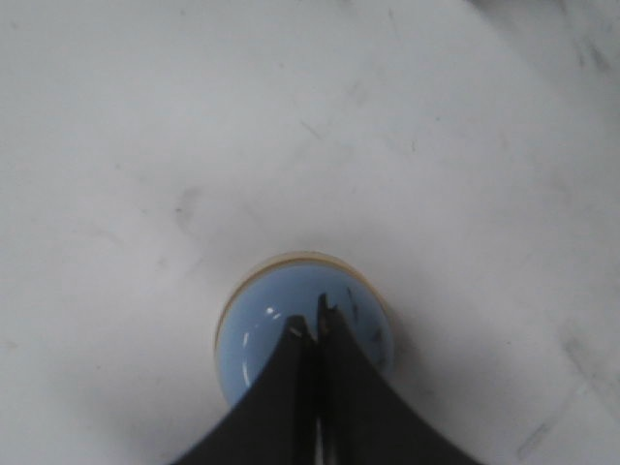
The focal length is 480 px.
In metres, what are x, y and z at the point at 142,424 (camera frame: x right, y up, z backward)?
(-0.059, -0.074, -0.174)

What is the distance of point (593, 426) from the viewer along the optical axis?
0.610 ft

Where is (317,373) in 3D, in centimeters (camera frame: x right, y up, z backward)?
(0.2, -3.2, -9.9)

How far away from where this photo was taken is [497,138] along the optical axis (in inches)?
7.36

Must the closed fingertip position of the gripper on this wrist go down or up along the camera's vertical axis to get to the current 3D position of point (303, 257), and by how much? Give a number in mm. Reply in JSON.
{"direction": "up", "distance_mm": 19}

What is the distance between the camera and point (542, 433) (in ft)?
0.605

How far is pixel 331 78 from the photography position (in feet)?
0.602

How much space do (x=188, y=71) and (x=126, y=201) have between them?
5.4cm

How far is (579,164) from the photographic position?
0.189 meters

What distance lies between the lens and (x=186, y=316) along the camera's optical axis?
0.579ft

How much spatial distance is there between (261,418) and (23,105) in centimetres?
15.8

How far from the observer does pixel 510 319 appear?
185 mm

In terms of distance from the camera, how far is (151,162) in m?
0.177

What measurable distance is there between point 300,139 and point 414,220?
2.11 inches

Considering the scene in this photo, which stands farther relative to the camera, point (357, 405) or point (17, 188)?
point (17, 188)

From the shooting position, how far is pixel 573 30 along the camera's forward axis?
0.191 meters

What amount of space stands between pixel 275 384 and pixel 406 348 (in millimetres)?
110

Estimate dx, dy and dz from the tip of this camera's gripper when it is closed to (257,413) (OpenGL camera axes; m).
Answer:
(-0.011, 0.002, 0.042)

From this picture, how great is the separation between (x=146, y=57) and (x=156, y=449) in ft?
0.472

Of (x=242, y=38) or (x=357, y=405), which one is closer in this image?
(x=357, y=405)

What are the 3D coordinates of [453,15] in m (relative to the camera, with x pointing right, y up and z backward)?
(0.057, 0.080, -0.188)

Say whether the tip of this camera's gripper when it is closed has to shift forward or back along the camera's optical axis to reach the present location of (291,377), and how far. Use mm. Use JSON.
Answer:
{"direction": "back", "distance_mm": 32}

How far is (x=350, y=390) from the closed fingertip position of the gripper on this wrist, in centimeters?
3.7

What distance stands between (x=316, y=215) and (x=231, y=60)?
6.7cm

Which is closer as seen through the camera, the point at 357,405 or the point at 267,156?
the point at 357,405
